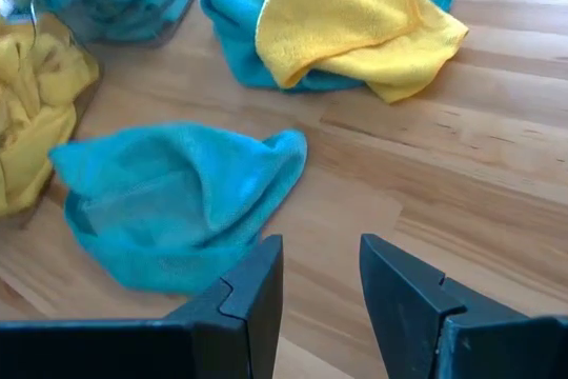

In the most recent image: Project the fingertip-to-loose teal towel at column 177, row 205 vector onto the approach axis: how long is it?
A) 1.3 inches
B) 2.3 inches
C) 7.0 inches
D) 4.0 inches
C)
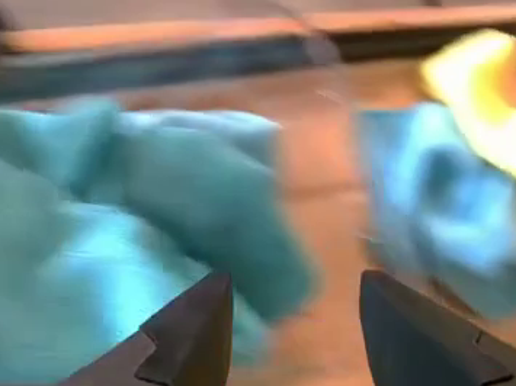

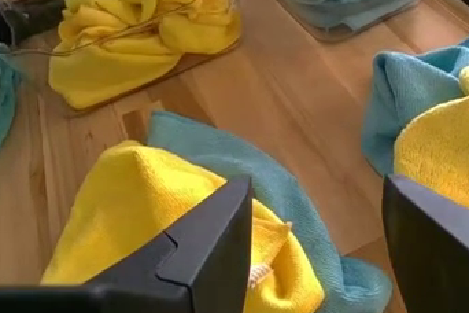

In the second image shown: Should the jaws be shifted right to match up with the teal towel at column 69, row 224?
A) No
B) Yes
A)
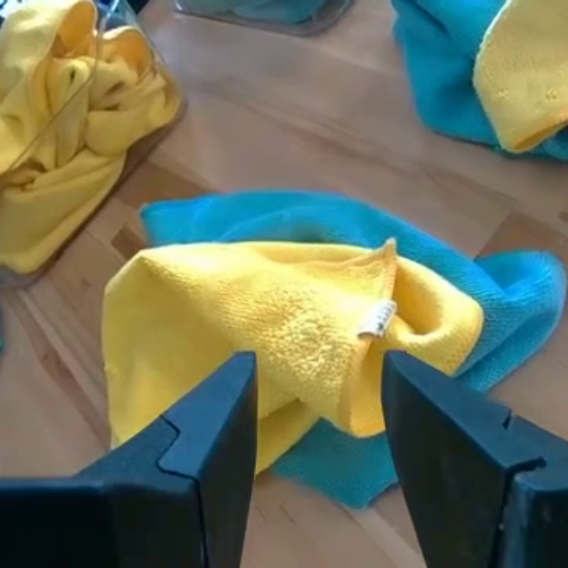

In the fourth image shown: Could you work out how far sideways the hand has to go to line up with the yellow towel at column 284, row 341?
Left by 0.3 inches.
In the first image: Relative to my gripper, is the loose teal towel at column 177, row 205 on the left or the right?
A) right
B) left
B)
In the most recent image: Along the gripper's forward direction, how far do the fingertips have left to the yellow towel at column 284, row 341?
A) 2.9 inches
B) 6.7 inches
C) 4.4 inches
C)
